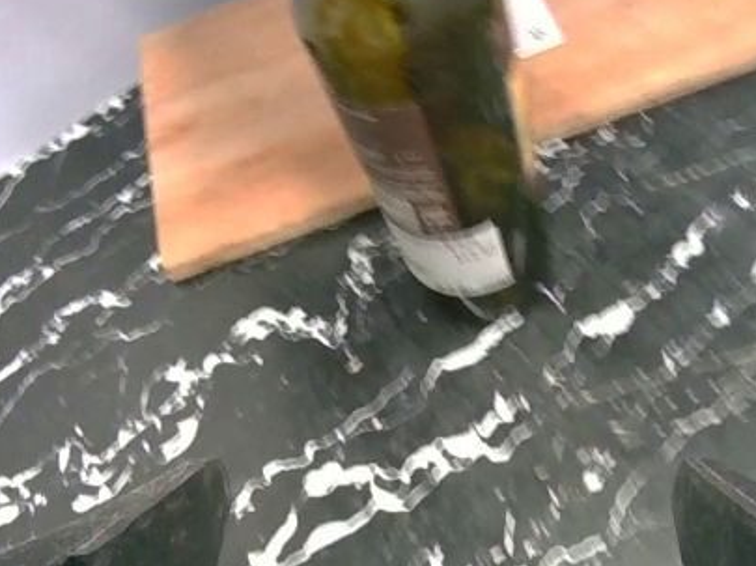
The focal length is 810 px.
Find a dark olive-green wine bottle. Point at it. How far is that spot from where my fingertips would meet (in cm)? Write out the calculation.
Where the fingertips would meet: pixel (448, 474), depth ≈ 14.9 cm
Dark olive-green wine bottle: pixel (400, 6), depth ≈ 25.9 cm
Ahead = object depth - fingertip depth = 25.9 - 14.9 = 11.0 cm
Right of the fingertips ≈ -1.7 cm
Down from the fingertips ≈ -13.6 cm
Total distance = √(ahead² + right² + down²) = √(11.0² + (-1.7)² + (-13.6)²) = 17.6 cm
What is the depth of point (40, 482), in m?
0.437
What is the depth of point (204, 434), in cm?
42.8
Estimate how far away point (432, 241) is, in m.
0.354
